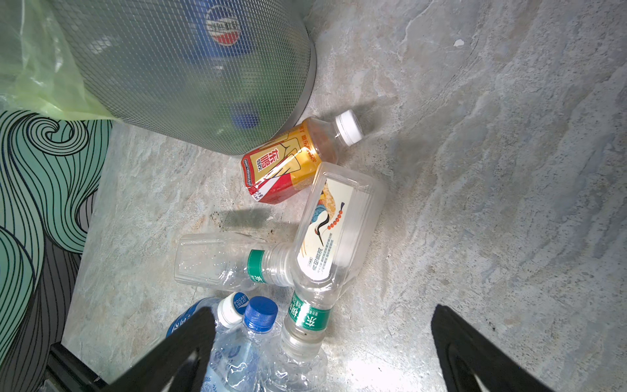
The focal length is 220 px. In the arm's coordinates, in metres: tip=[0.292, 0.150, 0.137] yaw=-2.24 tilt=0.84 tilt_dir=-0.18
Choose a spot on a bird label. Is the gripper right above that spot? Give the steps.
Bird label: at (339, 220)
Where the gripper would land: (384, 282)
Error right in the picture: about -0.019 m
Error up in the picture: about 0.049 m
Picture right, in the arm's axes = (cos(yaw), sin(yaw)) = (cos(-2.24), sin(-2.24)) = (-0.620, -0.784)
Picture up, in the arm's axes = (-sin(yaw), cos(yaw)) = (0.784, -0.620)
Move = error right * picture right + error up * picture up = -0.019 * (-0.620, -0.784) + 0.049 * (0.784, -0.620) = (0.050, -0.015) m
Target = tip + move = (0.292, 0.150) + (0.050, -0.015) = (0.342, 0.135) m
Length of the move = sqrt(0.050^2 + (-0.015)^2) = 0.052 m
Lined up (within 0.02 m)? 0.052 >= 0.02, so no
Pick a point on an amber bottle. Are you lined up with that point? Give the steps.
Amber bottle: at (288, 162)
Where the gripper would land: (384, 282)
Error right in the picture: about -0.075 m
Error up in the picture: about 0.106 m
Picture right, in the arm's axes = (cos(yaw), sin(yaw)) = (cos(-2.24), sin(-2.24)) = (-0.620, -0.784)
Picture up, in the arm's axes = (-sin(yaw), cos(yaw)) = (0.784, -0.620)
Move = error right * picture right + error up * picture up = -0.075 * (-0.620, -0.784) + 0.106 * (0.784, -0.620) = (0.130, -0.007) m
Target = tip + move = (0.292, 0.150) + (0.130, -0.007) = (0.422, 0.143) m
Length of the move = sqrt(0.130^2 + (-0.007)^2) = 0.130 m
Lined up (within 0.02 m)? 0.130 >= 0.02, so no
